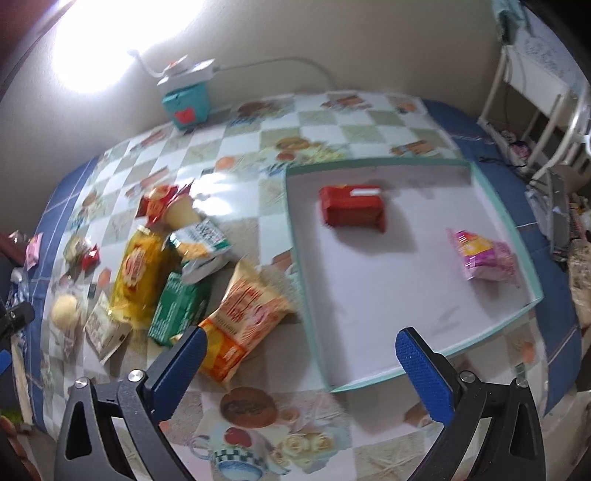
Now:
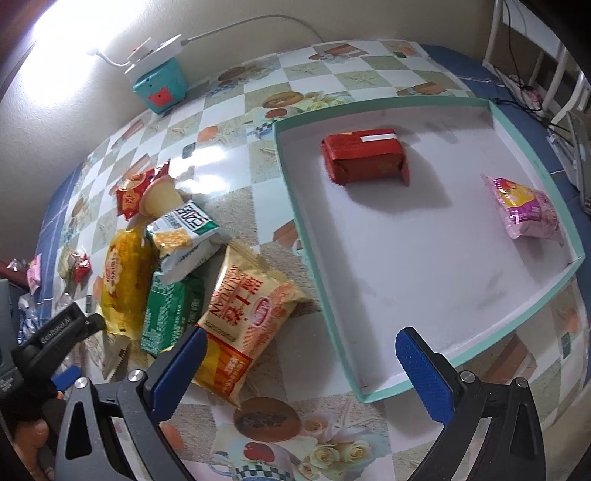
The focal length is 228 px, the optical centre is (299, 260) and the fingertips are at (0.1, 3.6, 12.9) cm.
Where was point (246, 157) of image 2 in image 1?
[256, 192]
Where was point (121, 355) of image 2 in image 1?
[121, 339]
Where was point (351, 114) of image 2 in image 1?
[347, 169]
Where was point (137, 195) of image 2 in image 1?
[160, 205]
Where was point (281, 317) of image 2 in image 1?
[273, 321]
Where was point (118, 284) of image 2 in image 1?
[140, 280]
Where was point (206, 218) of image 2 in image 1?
[221, 237]
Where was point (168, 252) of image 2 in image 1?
[190, 259]
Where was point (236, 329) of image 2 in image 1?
[238, 325]
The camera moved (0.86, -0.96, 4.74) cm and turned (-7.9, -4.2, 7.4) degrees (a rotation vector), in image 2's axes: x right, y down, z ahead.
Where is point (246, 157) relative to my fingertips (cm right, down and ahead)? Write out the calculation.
In image 1: (256, 192)
Lens distortion: too large to triangulate
Estimated depth ≈ 21.3 cm
Right of the camera ≈ -5.5 cm
Down from the camera ≈ -10.6 cm
From the fingertips = (right, down, depth) - fingertips = (-5.5, -10.6, 21.3) - (0.1, 3.6, 12.9) = (-5.6, -14.2, 8.4) cm
Would closing now pinch that exact spot? no
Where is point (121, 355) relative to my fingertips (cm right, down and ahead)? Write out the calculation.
In image 1: (121, 339)
Lens distortion: too large to triangulate
Estimated depth ≈ 16.5 cm
Right of the camera ≈ -18.3 cm
Down from the camera ≈ 9.7 cm
From the fingertips = (right, down, depth) - fingertips = (-18.3, 9.7, 16.5) - (0.1, 3.6, 12.9) = (-18.4, 6.1, 3.6) cm
Would closing now pinch that exact spot? no
